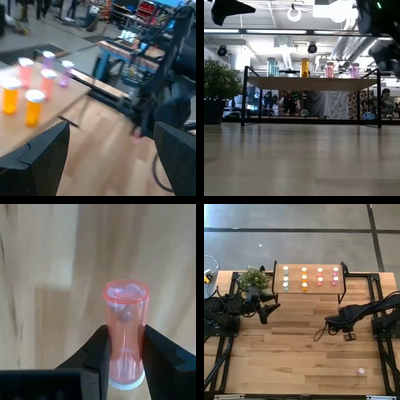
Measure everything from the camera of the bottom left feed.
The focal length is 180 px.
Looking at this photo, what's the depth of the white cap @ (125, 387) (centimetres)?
11 cm

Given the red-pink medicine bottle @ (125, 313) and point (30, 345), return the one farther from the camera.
point (30, 345)

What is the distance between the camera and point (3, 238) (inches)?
6 in

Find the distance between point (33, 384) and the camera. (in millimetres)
36 mm

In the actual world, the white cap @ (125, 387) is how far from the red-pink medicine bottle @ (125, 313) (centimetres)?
5 cm

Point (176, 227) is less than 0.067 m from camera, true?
nope

